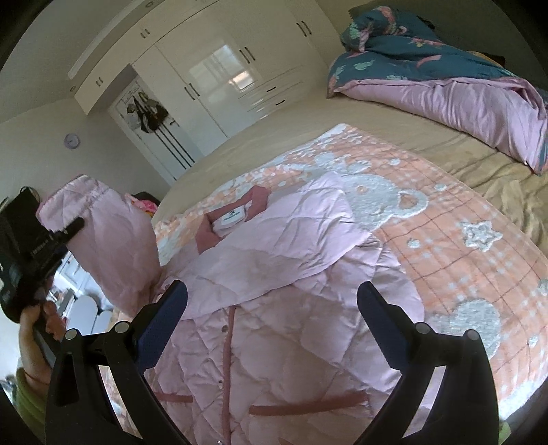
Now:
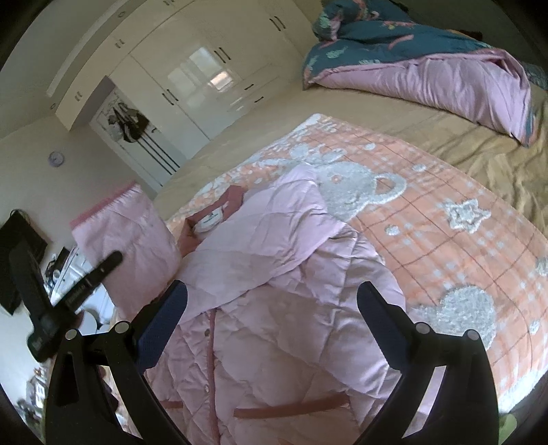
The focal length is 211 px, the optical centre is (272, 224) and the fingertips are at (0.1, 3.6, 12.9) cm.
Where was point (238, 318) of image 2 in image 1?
[259, 316]
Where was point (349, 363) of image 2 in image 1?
[372, 363]
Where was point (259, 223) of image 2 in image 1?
[287, 225]
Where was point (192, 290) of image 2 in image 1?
[212, 285]
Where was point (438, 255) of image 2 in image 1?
[454, 269]
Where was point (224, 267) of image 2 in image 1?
[247, 265]
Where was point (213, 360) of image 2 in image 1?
[229, 356]
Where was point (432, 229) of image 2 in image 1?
[449, 245]
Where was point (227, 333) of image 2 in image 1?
[248, 330]
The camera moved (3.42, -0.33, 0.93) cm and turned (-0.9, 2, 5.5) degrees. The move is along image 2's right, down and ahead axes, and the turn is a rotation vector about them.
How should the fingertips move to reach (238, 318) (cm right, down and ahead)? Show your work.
In image 1: (259, 316)
Lens distortion: too large to triangulate
Estimated depth ≈ 28.7 cm
Right of the camera ≈ -5.2 cm
Down from the camera ≈ 13.8 cm
From the fingertips = (right, down, depth) - fingertips = (-5.2, 13.8, 28.7) - (0.1, 3.6, 12.9) = (-5.3, 10.2, 15.8) cm
Between the fingers? no
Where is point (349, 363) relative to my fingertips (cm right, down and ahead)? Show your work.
In image 1: (372, 363)
Lens distortion: too large to triangulate
Estimated depth ≈ 15.5 cm
Right of the camera ≈ 7.2 cm
Down from the camera ≈ 12.9 cm
From the fingertips = (right, down, depth) - fingertips = (7.2, 12.9, 15.5) - (0.1, 3.6, 12.9) = (7.1, 9.3, 2.6) cm
Between the fingers? no
